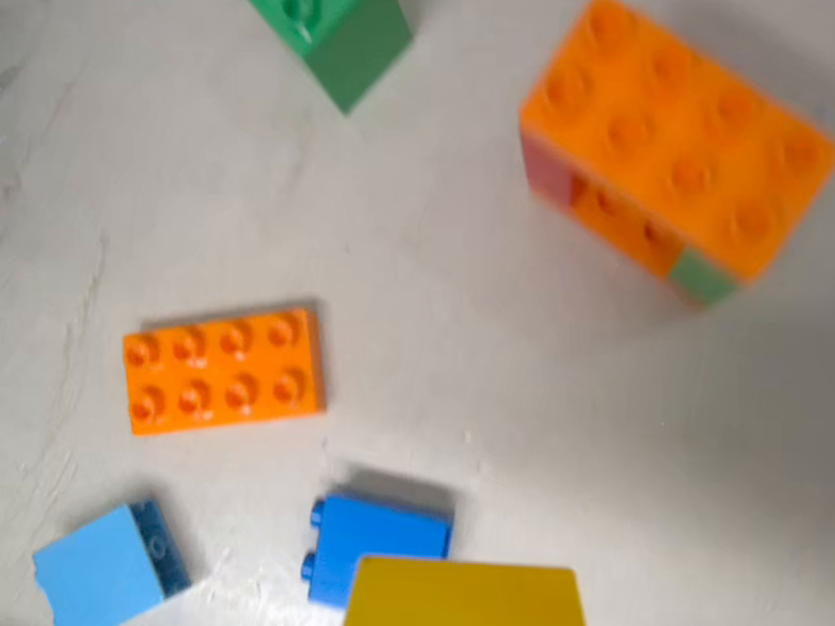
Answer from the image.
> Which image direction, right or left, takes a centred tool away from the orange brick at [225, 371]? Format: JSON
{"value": "right"}
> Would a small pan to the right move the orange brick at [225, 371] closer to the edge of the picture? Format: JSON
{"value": "yes"}
